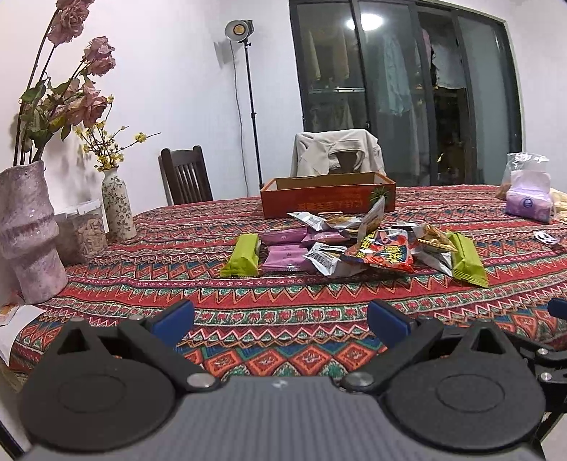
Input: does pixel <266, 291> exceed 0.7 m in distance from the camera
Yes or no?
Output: No
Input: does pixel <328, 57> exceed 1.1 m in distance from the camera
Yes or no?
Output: Yes
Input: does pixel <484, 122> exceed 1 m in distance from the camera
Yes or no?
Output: Yes
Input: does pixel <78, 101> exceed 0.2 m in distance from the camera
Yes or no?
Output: Yes
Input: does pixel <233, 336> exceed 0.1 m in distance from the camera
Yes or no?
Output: Yes
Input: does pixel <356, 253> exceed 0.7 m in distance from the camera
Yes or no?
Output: No
